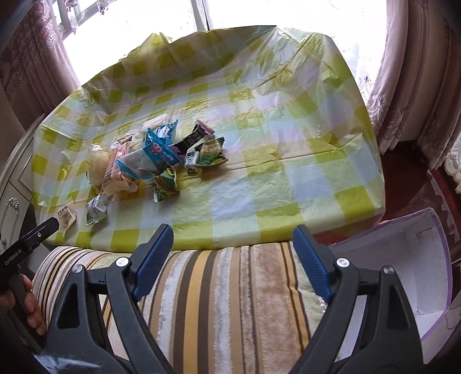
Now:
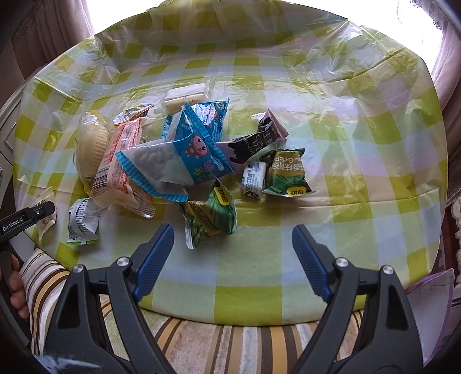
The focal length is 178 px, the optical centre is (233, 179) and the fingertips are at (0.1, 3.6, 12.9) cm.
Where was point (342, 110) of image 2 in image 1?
[266, 104]
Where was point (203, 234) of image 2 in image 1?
[162, 193]
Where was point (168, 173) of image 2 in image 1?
[142, 164]
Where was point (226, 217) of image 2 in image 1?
[172, 180]
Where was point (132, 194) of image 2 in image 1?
[125, 180]
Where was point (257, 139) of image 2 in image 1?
[189, 138]
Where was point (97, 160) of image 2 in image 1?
[103, 171]
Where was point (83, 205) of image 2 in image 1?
[97, 197]
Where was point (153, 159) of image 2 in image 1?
[135, 160]
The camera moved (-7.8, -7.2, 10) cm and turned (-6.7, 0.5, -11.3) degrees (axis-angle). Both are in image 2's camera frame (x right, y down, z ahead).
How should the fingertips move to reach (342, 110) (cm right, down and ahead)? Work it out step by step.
In image 1: (266, 104)
Lens distortion: too large to triangulate
Depth by eye ≈ 23.5 cm
Right of the camera ≈ 18.0 cm
Down from the camera ≈ -11.4 cm
Offset = (right, down, depth) - fingertips = (18.0, -11.4, 23.5) - (0.1, 3.6, 12.9) = (17.9, -15.0, 10.6) cm
Between the fingers? no
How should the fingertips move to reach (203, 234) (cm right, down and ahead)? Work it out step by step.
In image 1: (162, 193)
Lens distortion: small
With the camera's turn undone = (162, 193) rotated by (6.7, -0.5, 11.3) degrees = (161, 158)
Parallax in y = 158 - 234 = -76 px
Pixels from centre = 158 - 179 = -21 px
Depth = (focal length × move down - pixels from centre × move ahead) / parallax = (178 × (-7.2) - (-21) × 10) / (-76) = (-1281.6 - (-210)) / (-76) = -1071.6 / (-76) = 14.1 cm
Right of the camera ≈ -2.5 cm
Down from the camera ≈ 4.6 cm
Offset = (right, down, depth) - fingertips = (-2.5, 4.6, 14.1) - (0.1, 3.6, 12.9) = (-2.6, 1.0, 1.2) cm
Between the fingers? maybe
